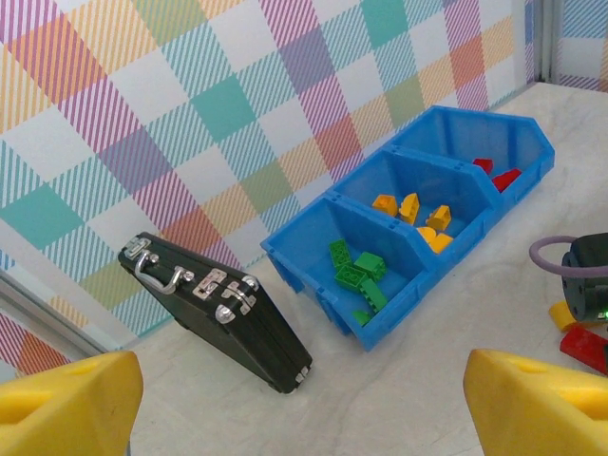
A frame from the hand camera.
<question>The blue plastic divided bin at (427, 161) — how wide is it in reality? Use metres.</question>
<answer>0.250 m</answer>
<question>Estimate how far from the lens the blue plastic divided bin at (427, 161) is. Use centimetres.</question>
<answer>62.5 cm</answer>
